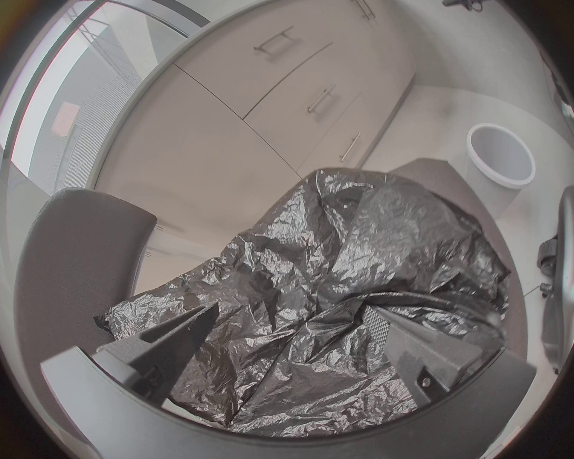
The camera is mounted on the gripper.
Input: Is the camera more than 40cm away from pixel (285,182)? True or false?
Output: true
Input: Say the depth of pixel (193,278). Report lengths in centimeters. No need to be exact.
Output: 16
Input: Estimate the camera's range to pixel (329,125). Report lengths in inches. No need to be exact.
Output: 18
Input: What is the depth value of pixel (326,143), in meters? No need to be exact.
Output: 0.49
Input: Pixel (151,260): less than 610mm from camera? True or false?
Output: true
